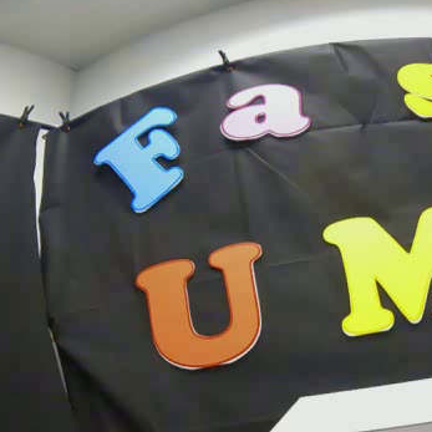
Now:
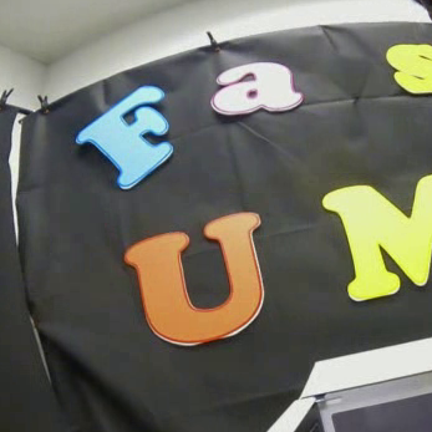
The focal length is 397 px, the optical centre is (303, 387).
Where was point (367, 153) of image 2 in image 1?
[371, 183]
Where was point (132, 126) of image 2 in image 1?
[146, 148]
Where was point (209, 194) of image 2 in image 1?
[216, 222]
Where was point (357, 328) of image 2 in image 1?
[350, 362]
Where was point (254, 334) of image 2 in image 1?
[251, 362]
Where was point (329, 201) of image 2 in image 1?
[329, 233]
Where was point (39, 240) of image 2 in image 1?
[59, 259]
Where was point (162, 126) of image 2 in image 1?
[174, 150]
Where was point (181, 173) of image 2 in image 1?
[190, 199]
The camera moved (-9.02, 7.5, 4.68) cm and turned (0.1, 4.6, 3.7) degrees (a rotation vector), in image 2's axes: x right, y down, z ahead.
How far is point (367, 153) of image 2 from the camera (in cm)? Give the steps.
In image 1: (371, 183)
Lens distortion: too large to triangulate
Estimated depth: about 78.5 cm
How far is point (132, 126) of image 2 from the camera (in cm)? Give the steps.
In image 1: (146, 148)
Lens distortion: too large to triangulate
Estimated depth: about 74.6 cm
